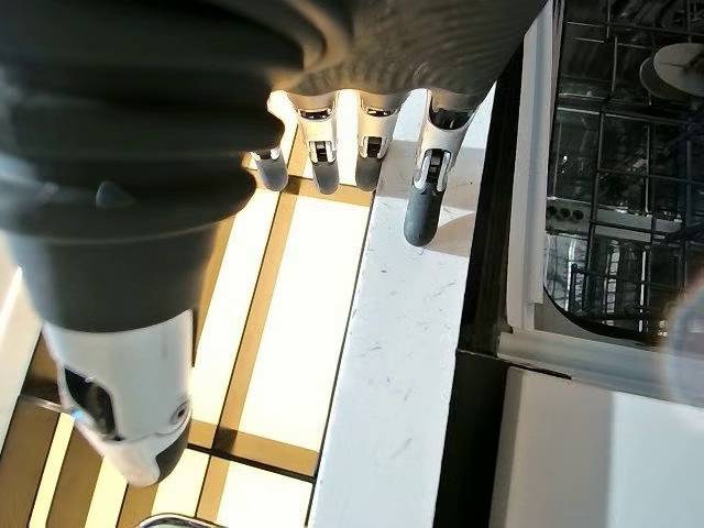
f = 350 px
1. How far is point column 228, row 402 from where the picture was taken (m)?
Around 0.67 metres.
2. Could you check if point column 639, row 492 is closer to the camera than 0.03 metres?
No.
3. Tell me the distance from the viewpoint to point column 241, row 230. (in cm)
Around 71 centimetres.
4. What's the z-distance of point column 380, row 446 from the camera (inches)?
Around 3 inches.
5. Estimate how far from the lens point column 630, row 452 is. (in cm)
Around 8 centimetres.
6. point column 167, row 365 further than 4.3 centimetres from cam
Yes.
